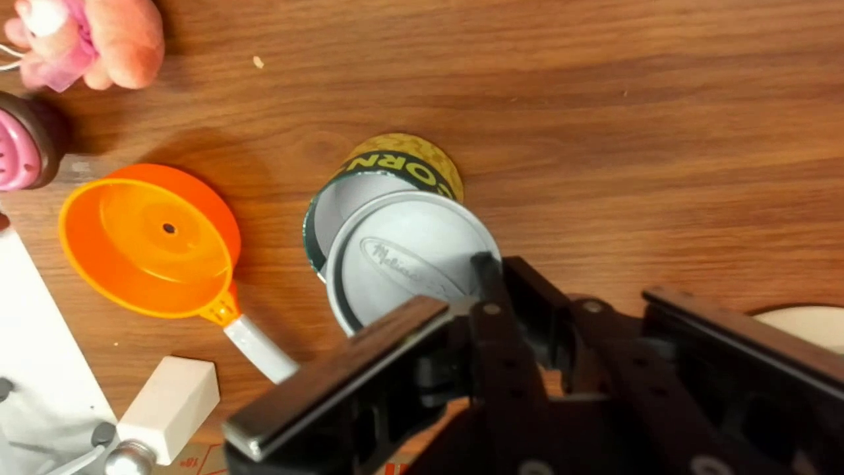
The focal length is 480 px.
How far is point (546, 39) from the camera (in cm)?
20.2
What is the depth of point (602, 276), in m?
0.248
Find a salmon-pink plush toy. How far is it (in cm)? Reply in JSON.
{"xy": [92, 40], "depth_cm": 20.8}
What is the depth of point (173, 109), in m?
0.244
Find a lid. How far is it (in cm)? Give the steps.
Position in the image: (409, 241)
Endpoints: (325, 278), (485, 228)
Apparent size = √((485 - 325)² + (278 - 228)²) = 168 px
Real size ≈ 6.1 cm
Depth = focal length · real size / apparent size = 480 · 6.1 / 168 = 17.4 cm
